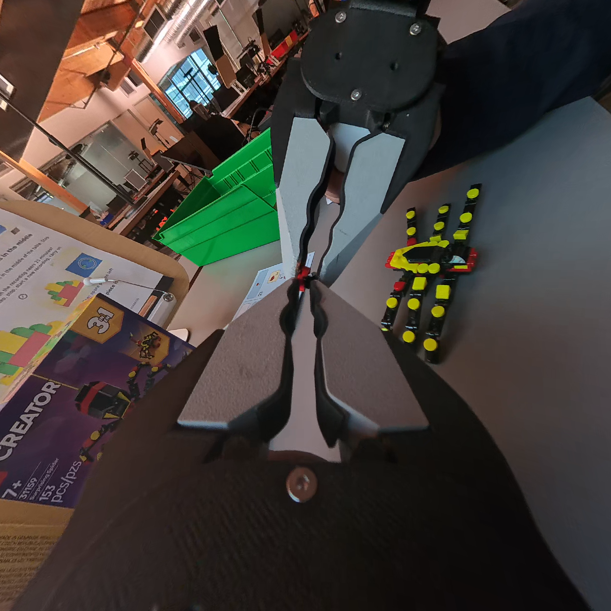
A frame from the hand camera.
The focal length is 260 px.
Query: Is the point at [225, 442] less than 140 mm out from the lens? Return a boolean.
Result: True
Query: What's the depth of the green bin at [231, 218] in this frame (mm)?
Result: 390
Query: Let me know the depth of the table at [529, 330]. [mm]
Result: 150
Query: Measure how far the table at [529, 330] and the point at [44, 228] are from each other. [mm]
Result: 495
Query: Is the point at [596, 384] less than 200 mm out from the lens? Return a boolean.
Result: True
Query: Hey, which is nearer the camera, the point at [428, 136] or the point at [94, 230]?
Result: point at [428, 136]
